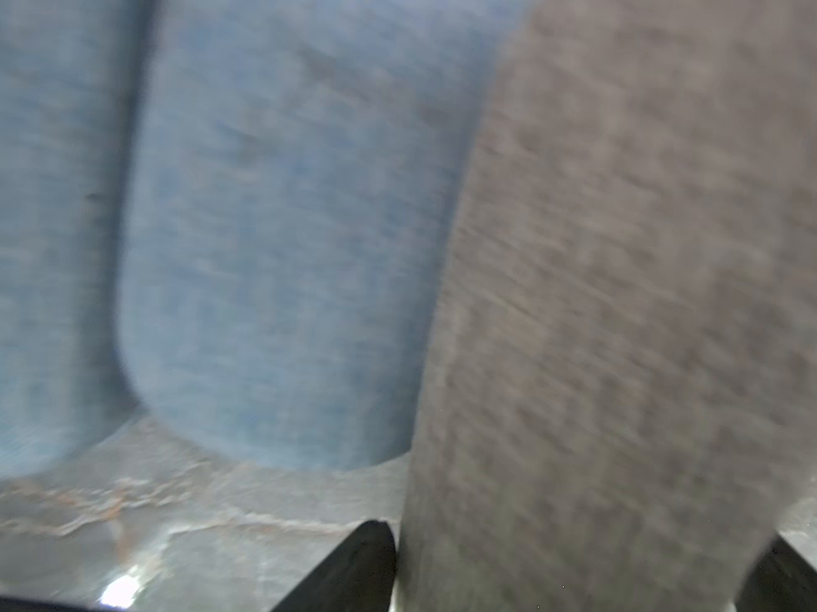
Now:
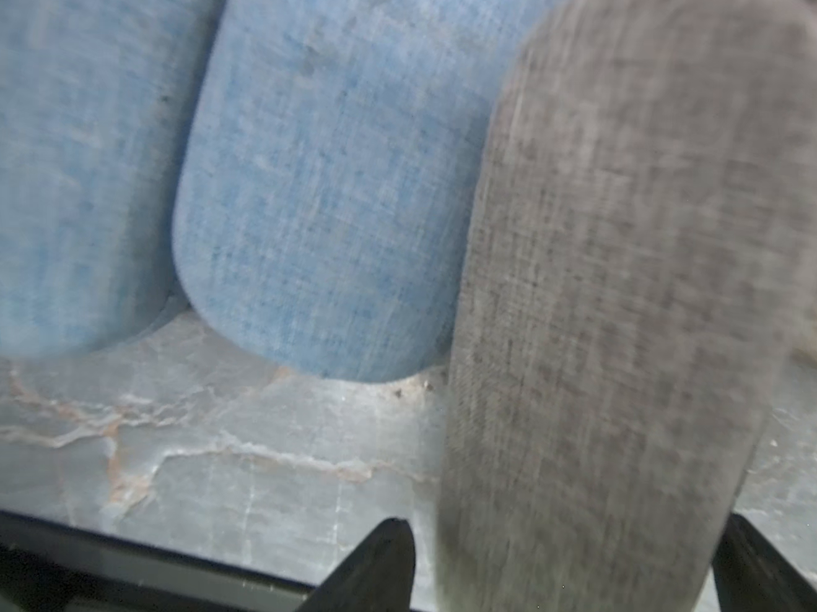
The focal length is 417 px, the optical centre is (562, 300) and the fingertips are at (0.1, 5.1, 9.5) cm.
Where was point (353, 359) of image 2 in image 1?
[331, 455]
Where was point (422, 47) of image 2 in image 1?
[378, 122]
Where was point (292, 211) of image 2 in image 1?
[246, 315]
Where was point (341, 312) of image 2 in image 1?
[313, 412]
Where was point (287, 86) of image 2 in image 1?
[223, 179]
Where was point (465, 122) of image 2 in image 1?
[436, 200]
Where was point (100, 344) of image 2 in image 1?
[73, 454]
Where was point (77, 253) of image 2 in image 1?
[28, 372]
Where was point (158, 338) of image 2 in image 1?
[144, 422]
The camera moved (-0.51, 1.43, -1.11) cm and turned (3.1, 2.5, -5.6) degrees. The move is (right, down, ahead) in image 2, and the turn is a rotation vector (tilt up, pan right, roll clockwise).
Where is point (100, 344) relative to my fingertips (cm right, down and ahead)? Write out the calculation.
Match in image 1: (73, 454)
Lens distortion: small
With the camera's turn undone = (73, 454) rotated by (-3.1, -2.5, 5.6) degrees = (2, 436)
Shift in x = 2 - 100 = -98 px
Pixels from centre = 2 - 562 = -560 px
Depth = (focal length × move right - pixels from centre × move ahead) / shift = (417 × (-0.51) - (-560) × (-1.11)) / (-98) = (-212.67 - 621.6) / (-98) = -834.27 / (-98) = 8.5 cm
Right of the camera = (x - centre x) × depth / focal length = (100 - 562) × 8.5 / 417 = -9.4 cm
Down from the camera = (y - centre y) × depth / focal length = (344 - 300) × 8.5 / 417 = 0.9 cm
From the fingertips = (right, down, depth) - fingertips = (-9.4, 0.9, 8.5) - (0.1, 5.1, 9.5) = (-9.5, -4.2, -1.0) cm
Between the fingers? no
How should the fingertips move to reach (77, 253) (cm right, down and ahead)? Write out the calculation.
Match in image 1: (28, 372)
Lens distortion: small
With the camera's turn undone = (28, 372) rotated by (-3.1, -2.5, 5.6) degrees = (-34, 343)
Shift in x = -34 - 77 = -111 px
Pixels from centre = -34 - 562 = -596 px
Depth = (focal length × move right - pixels from centre × move ahead) / shift = (417 × (-0.51) - (-596) × (-1.11)) / (-111) = (-212.67 - 661.56) / (-111) = -874.23 / (-111) = 7.9 cm
Right of the camera = (x - centre x) × depth / focal length = (77 - 562) × 7.9 / 417 = -9.2 cm
Down from the camera = (y - centre y) × depth / focal length = (253 - 300) × 7.9 / 417 = -0.9 cm
From the fingertips = (right, down, depth) - fingertips = (-9.2, -0.9, 7.9) - (0.1, 5.1, 9.5) = (-9.3, -6.0, -1.6) cm
Between the fingers? no
